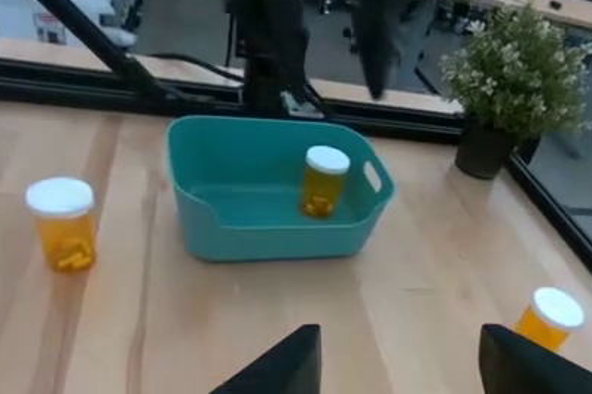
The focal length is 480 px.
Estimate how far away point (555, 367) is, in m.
0.081
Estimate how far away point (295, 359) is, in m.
0.085
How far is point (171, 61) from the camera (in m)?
0.719
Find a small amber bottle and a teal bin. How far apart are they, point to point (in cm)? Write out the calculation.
Small amber bottle: at (326, 159), depth ≈ 48.5 cm
Teal bin: at (237, 155), depth ≈ 50.2 cm
Difference across the image ≈ 9.4 cm
Depth difference = 50.2 - 48.5 = 1.7 cm
Total distance = √(difference across the image² + depth difference²) = √(9.4² + 1.7²) = 9.6 cm
